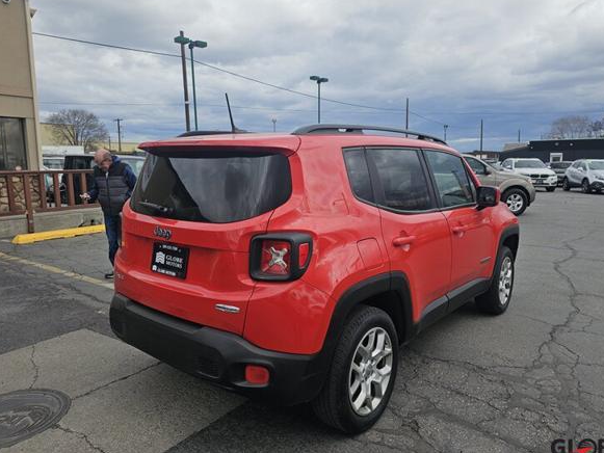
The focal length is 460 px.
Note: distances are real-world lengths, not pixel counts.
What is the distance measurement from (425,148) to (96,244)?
734 cm

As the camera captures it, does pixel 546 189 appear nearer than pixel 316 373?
No

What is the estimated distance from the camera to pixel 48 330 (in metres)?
4.32

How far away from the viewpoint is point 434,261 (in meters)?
3.45

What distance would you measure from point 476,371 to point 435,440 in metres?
1.09

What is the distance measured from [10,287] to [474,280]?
5.54 metres

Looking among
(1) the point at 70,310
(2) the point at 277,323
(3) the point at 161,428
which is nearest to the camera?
(2) the point at 277,323

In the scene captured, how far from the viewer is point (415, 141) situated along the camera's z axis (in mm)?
3723

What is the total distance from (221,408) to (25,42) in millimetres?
13148

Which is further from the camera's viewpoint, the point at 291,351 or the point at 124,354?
the point at 124,354

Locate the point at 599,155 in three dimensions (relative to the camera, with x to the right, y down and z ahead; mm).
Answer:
(34580, -8306, 54064)

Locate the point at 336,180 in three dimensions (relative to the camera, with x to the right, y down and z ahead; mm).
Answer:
(201, -273, 2704)

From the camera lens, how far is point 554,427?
2.90m

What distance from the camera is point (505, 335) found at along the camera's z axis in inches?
174

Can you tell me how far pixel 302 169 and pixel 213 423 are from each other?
1667 mm

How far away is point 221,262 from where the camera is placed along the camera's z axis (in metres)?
2.45

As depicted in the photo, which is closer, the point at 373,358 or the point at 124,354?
the point at 373,358

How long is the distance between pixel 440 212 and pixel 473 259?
81 cm

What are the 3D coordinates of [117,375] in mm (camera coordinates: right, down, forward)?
(-1392, 1127, 3454)

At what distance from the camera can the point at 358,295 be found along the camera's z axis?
262 cm

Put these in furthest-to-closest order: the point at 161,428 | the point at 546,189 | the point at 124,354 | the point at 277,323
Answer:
the point at 546,189, the point at 124,354, the point at 161,428, the point at 277,323

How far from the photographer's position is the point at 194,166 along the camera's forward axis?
9.03 ft

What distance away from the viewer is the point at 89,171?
10964mm
